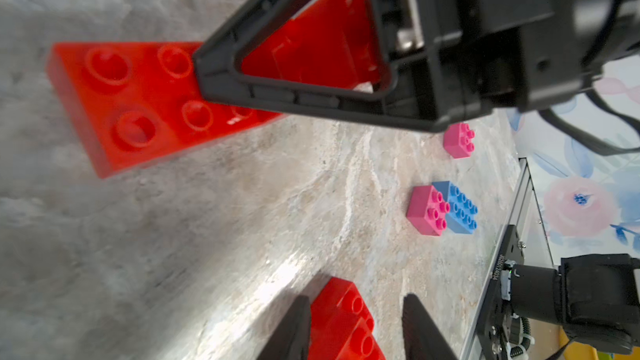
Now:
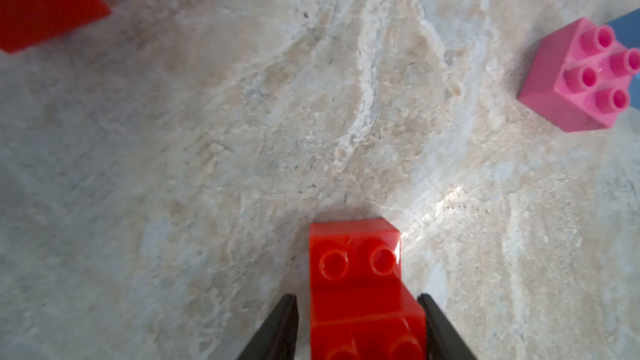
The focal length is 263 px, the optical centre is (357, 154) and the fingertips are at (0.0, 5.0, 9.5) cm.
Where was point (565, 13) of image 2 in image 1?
[421, 175]
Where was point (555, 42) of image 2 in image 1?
[421, 192]
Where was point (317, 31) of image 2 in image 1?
[328, 172]
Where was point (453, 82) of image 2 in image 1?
[383, 206]
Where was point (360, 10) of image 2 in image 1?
[348, 163]
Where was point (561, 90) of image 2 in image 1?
[426, 218]
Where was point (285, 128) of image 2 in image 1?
[308, 232]
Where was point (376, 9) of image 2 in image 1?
[355, 163]
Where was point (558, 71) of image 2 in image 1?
[425, 209]
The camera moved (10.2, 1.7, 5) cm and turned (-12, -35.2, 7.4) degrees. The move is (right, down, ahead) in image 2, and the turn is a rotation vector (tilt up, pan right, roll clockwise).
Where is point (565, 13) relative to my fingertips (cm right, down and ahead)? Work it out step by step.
Match in image 1: (421, 175)
Lens distortion: small
With the camera's turn undone = (421, 175) rotated by (12, 35.2, -7.4) degrees = (660, 87)
Shift in x = 660 - 565 = 95 px
Pixels from centre = 660 - 357 = 303 px
Depth = (focal length * move right - pixels from centre * move ahead) / shift = (263 * 10.2 - 303 * 5) / 95 = (2682.6 - 1515) / 95 = 1167.6 / 95 = 12.3 cm
Right of the camera ≈ 9.8 cm
Down from the camera ≈ -6.3 cm
Offset = (right, down, depth) - fingertips = (9.8, -6.3, 12.3) - (0.0, 5.0, 9.5) = (9.8, -11.3, 2.8) cm
Between the fingers? no
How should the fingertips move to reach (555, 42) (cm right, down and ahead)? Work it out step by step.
Match in image 1: (421, 192)
Lens distortion: small
With the camera's turn undone = (421, 192) rotated by (12, 35.2, -7.4) degrees = (660, 113)
Shift in x = 660 - 555 = 105 px
Pixels from centre = 660 - 357 = 303 px
Depth = (focal length * move right - pixels from centre * move ahead) / shift = (263 * 10.2 - 303 * 5) / 105 = (2682.6 - 1515) / 105 = 1167.6 / 105 = 11.1 cm
Right of the camera ≈ 8.4 cm
Down from the camera ≈ -4.4 cm
Offset = (right, down, depth) - fingertips = (8.4, -4.4, 11.1) - (0.0, 5.0, 9.5) = (8.4, -9.4, 1.6) cm
Between the fingers? no
